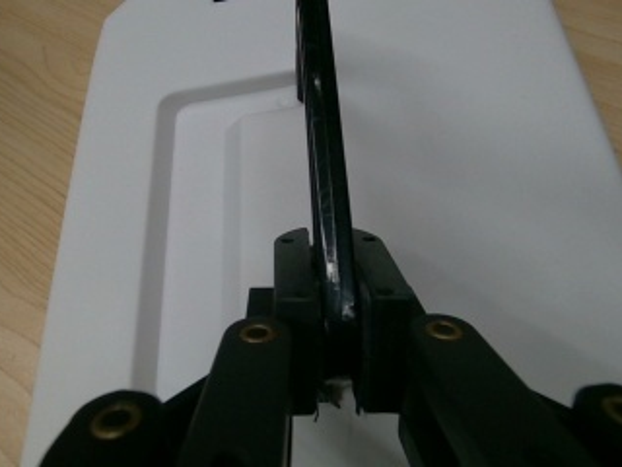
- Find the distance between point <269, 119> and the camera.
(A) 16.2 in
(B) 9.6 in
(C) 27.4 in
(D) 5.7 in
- (D) 5.7 in
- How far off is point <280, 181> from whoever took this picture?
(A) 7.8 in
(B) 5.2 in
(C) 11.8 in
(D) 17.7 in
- (B) 5.2 in
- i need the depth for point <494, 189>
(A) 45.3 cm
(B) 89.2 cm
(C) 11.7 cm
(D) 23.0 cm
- (C) 11.7 cm
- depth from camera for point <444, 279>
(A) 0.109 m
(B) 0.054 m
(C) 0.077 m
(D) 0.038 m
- (A) 0.109 m
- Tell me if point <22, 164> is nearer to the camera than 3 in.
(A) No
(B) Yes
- (A) No
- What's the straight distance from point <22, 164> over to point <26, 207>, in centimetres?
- 2.4 cm.
